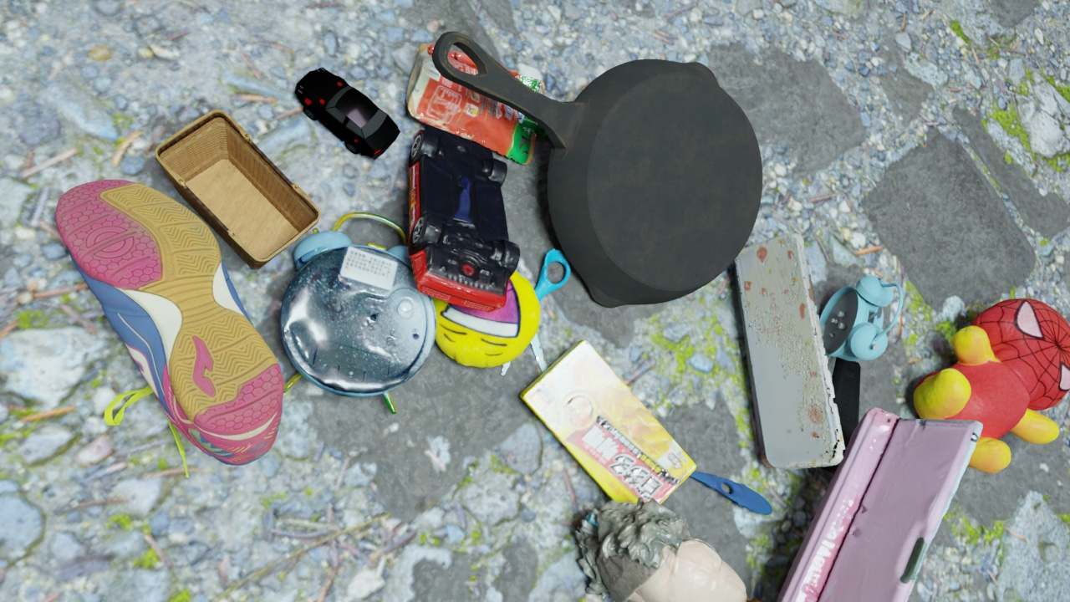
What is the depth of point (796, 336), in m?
0.70
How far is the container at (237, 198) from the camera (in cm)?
58.6
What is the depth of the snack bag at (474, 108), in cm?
70.7
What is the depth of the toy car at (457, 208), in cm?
63.0
